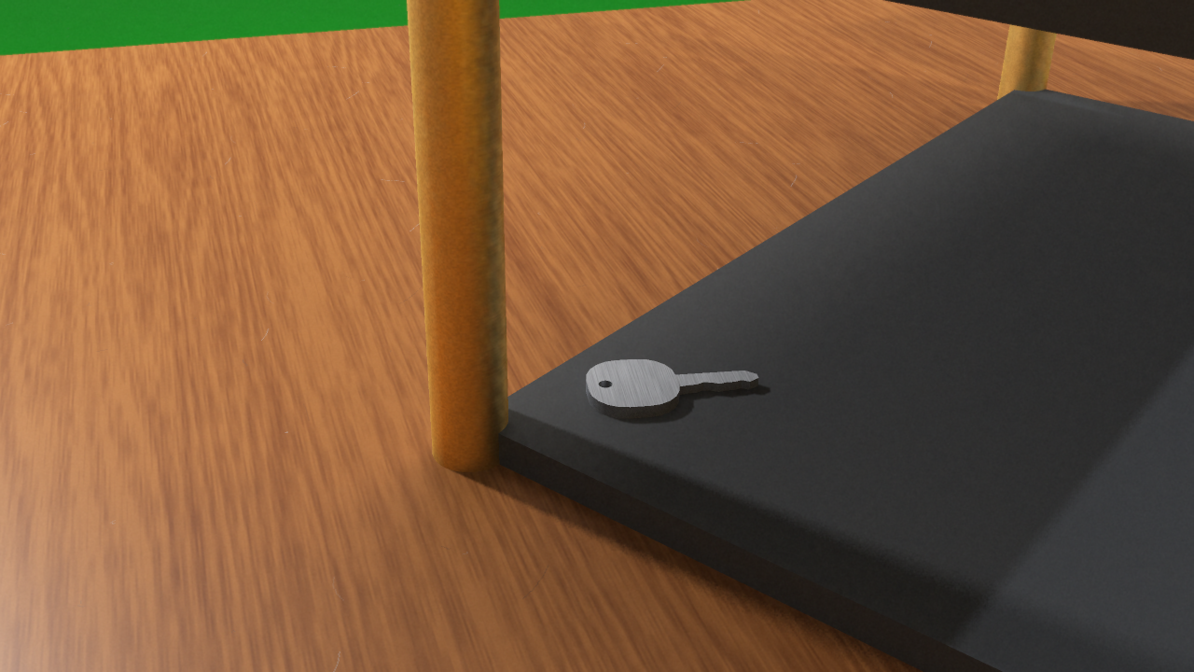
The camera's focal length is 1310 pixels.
From the key at x=652, y=386 to point x=1044, y=559 it is 11.6 centimetres.
The camera's distance to the key at x=652, y=386 comes out to 37.5 centimetres.
Point x=860, y=219 lies at roughly 48.9 centimetres from the camera.
The distance between the lens and point x=1151, y=374 is 39.2 centimetres.
